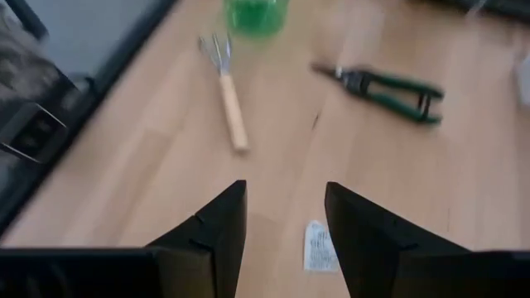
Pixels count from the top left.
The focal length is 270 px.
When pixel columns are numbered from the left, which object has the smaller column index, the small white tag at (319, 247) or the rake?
The rake
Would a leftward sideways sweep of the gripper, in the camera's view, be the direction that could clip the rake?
Yes
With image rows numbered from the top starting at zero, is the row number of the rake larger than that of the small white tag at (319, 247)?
No
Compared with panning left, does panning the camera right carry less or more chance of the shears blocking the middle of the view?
More
